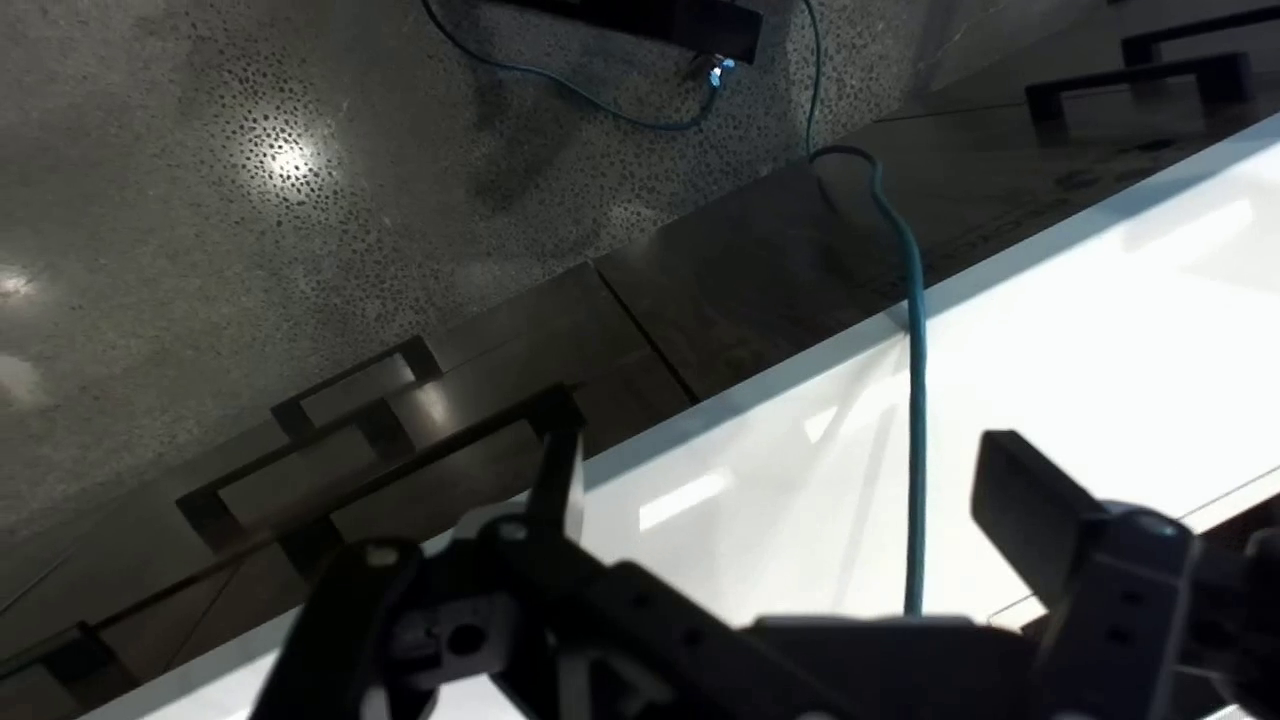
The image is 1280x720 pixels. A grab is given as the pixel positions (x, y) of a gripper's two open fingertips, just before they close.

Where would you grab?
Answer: [[877, 437], [929, 442]]

